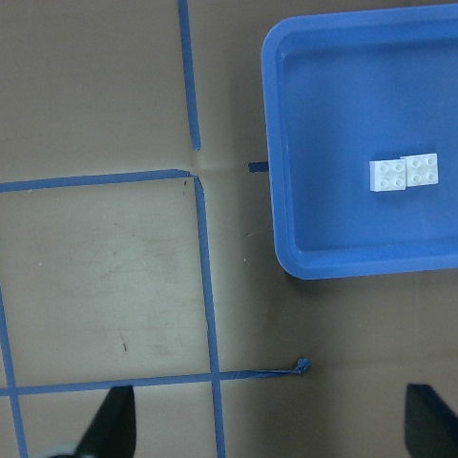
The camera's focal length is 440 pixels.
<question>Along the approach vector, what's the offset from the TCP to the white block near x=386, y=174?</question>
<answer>The forward distance from the fingertips along the gripper's pointing direction to the white block near x=386, y=174 is 12.6 inches.</answer>
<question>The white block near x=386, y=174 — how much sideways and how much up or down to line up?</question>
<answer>In the wrist camera view, aligning the jaws with the white block near x=386, y=174 takes a move of 5.6 inches to the right and 3.2 inches up.</answer>
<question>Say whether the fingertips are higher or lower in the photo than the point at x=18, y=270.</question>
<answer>In the photo, the fingertips appear lower than the point at x=18, y=270.</answer>
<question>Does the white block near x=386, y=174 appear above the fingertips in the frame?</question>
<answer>Yes.</answer>
